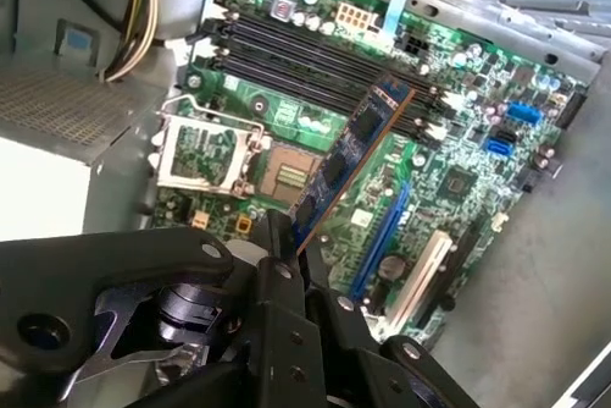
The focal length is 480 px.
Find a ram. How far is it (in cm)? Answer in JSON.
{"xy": [362, 148], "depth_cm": 13.4}
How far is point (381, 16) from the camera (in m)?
0.273
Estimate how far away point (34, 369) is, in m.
0.064
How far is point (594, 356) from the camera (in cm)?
24.7
